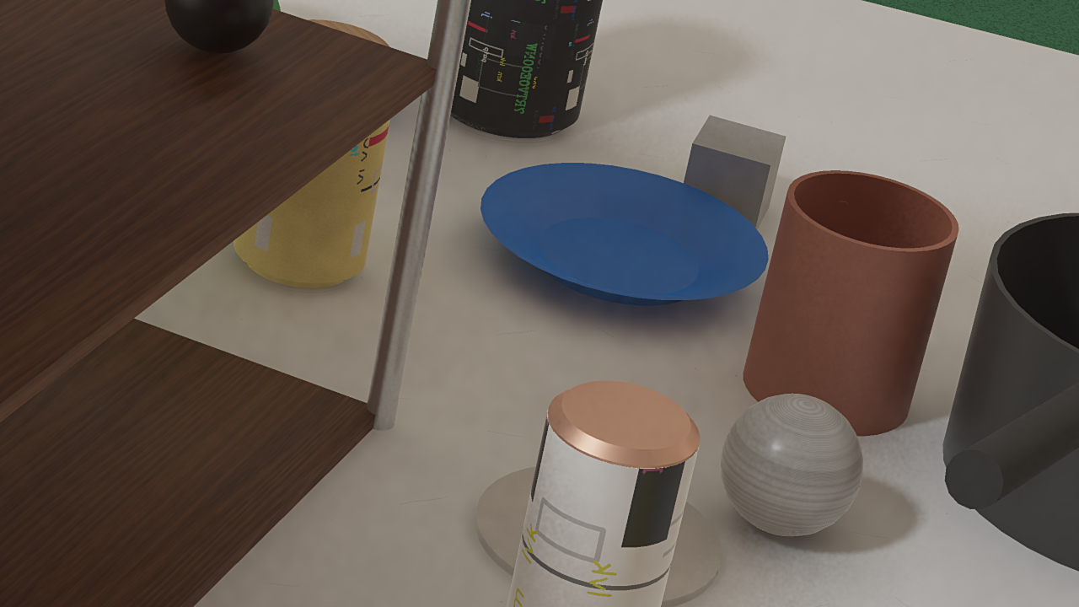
* **the plate at x=624, y=233 to the mug at x=851, y=296 straight line:** 0.2 m
* **camera proximity the ball at x=791, y=464 vs the block at x=736, y=165:** The ball
* **range to the plate at x=624, y=233:** 1.4 m
